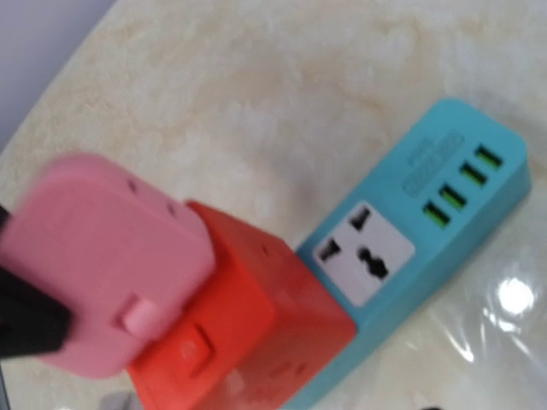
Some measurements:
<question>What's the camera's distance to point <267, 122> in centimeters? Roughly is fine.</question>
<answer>28 centimetres.</answer>
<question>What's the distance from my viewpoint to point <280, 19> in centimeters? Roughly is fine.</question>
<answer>31 centimetres.</answer>
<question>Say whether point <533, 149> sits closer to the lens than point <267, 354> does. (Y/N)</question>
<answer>N.</answer>
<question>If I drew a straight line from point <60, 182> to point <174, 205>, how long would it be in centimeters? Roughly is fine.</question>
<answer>3 centimetres.</answer>
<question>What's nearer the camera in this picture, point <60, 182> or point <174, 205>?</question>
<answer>Point <60, 182>.</answer>
